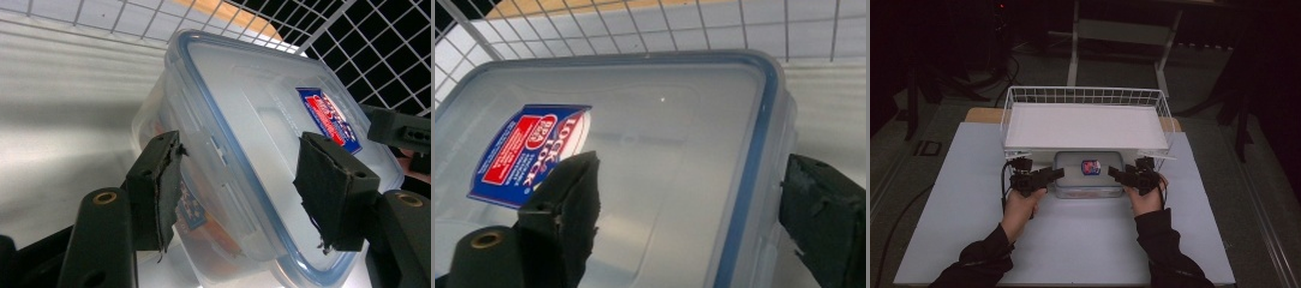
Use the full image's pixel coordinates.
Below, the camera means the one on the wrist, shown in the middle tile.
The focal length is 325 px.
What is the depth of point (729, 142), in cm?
10.8
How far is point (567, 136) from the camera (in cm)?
15.1
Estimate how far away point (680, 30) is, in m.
0.27
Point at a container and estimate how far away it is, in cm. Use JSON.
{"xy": [641, 170], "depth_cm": 11.8}
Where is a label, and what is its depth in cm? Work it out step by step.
Position in the image: (532, 154)
Endpoints: (477, 199), (576, 104)
Span in the image = sqrt((576 - 477)**2 + (199 - 104)**2) = 137 px
Real span ~ 6.4 cm
Depth = focal length * real span / span in the image = 325 * 6.4 / 137 = 15.2 cm
